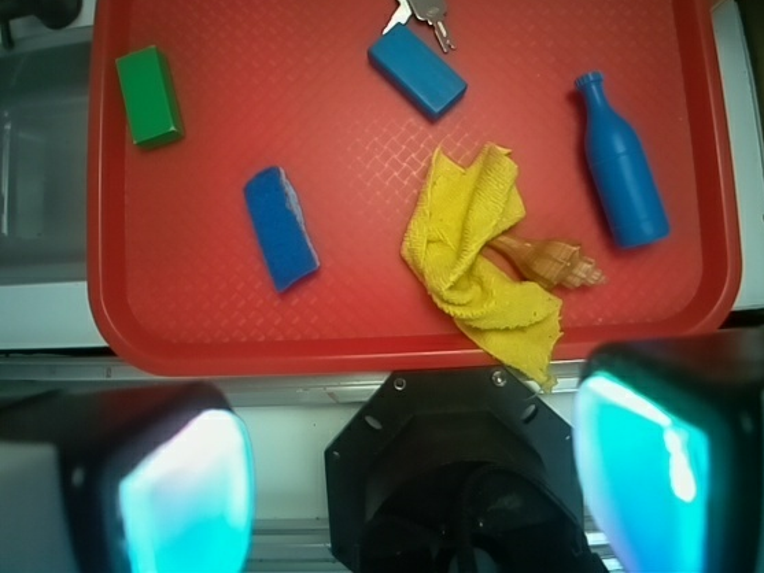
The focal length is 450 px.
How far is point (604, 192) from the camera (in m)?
0.278
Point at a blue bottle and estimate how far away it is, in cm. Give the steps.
Position in the image: (620, 166)
Opposite edges: (587, 73), (646, 244)
Span in pixels = √((646 - 587)² + (244 - 73)²) = 181 px
Physical span ≈ 11.1 cm
Distance = focal length × physical span / span in pixels = 450 × 11.1 / 181 = 27.6 cm
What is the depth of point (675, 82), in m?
0.301
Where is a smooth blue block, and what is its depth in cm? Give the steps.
Position in the image: (417, 71)
Opposite edges: (381, 37), (453, 105)
Span in pixels = √((453 - 381)² + (105 - 37)²) = 99 px
Physical span ≈ 6.4 cm
Distance = focal length × physical span / span in pixels = 450 × 6.4 / 99 = 29.1 cm
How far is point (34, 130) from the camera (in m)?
0.290
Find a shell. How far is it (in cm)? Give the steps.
Position in the image: (556, 262)
Opposite edges: (542, 286), (549, 240)
Span in pixels = √((549 - 542)² + (286 - 240)²) = 47 px
Physical span ≈ 2.8 cm
Distance = focal length × physical span / span in pixels = 450 × 2.8 / 47 = 26.8 cm
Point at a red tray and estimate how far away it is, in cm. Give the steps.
Position in the image: (343, 326)
Opposite edges: (89, 145), (727, 145)
Span in pixels = 727 - 89 = 638 px
Physical span ≈ 41.1 cm
Distance = focal length × physical span / span in pixels = 450 × 41.1 / 638 = 29.0 cm
